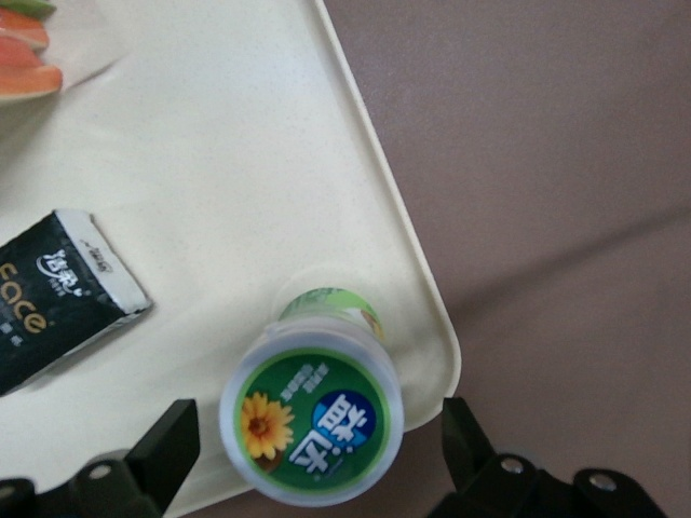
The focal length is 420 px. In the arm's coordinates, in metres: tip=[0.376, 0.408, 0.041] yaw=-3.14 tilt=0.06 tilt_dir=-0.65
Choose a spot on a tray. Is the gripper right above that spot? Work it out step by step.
Tray: at (221, 155)
Spot straight below the gripper: (324, 402)
Error right in the picture ≈ -0.051 m
Error up in the picture ≈ 0.099 m
Picture right, in the arm's axes = (cos(yaw), sin(yaw)) = (cos(-3.14), sin(-3.14)) = (-1.000, -0.002)
Picture up, in the arm's axes = (-sin(yaw), cos(yaw)) = (0.002, -1.000)
Move = error right * picture right + error up * picture up = -0.051 * (-1.000, -0.002) + 0.099 * (0.002, -1.000) = (0.051, -0.099) m
Target = tip + move = (0.376, 0.408) + (0.051, -0.099) = (0.427, 0.309) m
Length of the move = sqrt(0.051^2 + (-0.099)^2) = 0.111 m
Lined up (within 0.02 m)? 0.111 >= 0.02, so no
